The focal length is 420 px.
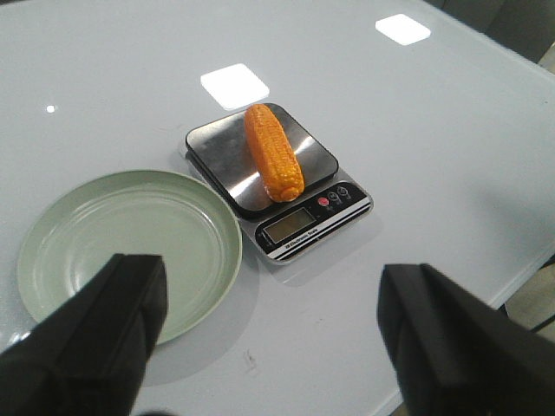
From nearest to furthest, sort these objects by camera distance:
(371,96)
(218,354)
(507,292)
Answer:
(218,354)
(507,292)
(371,96)

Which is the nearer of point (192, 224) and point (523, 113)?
point (192, 224)

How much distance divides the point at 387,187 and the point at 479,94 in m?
0.283

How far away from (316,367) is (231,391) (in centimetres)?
7.5

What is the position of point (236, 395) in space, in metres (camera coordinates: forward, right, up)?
(0.350, -0.034, -0.169)

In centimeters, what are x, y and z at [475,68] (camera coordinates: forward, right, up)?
(73.2, 33.7, 20.6)

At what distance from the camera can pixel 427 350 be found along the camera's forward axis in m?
0.081

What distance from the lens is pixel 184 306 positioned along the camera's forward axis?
15.13 inches

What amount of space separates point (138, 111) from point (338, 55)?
1.125ft

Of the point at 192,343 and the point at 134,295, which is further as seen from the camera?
the point at 192,343

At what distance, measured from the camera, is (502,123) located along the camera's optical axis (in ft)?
2.084

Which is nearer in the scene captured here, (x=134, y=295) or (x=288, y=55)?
(x=134, y=295)

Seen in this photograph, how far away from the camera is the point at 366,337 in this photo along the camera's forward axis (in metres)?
0.393

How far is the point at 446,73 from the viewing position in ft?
2.334

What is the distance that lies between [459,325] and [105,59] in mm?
665

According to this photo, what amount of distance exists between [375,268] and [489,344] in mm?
379

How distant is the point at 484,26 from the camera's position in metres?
1.017

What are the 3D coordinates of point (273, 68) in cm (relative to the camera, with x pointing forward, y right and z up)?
(66.9, -0.7, 18.8)

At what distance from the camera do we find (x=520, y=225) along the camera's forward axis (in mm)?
505

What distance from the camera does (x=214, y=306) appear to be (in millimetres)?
367

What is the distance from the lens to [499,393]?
0.072 m

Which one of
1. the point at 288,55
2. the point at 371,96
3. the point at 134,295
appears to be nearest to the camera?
the point at 134,295

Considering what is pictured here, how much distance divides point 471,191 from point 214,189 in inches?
12.56
